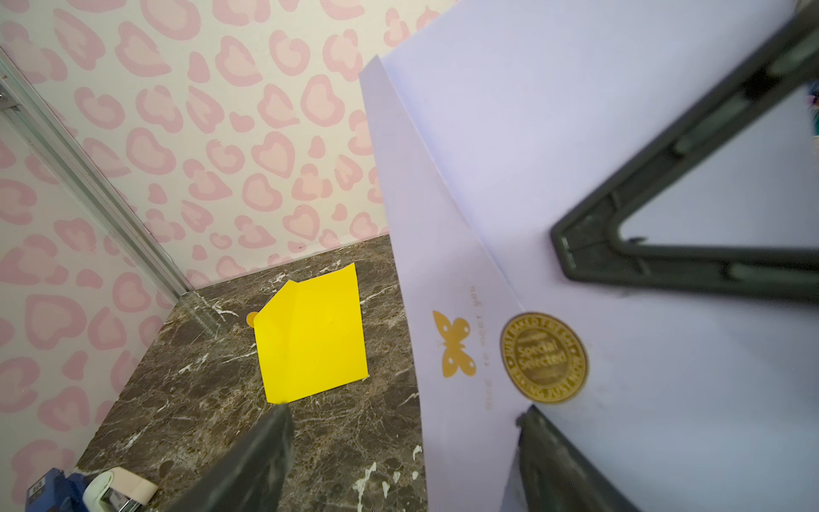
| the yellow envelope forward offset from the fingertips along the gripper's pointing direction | 27.3cm |
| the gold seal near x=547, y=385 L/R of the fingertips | Right |
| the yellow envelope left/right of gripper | Left |
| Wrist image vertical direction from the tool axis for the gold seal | Up |
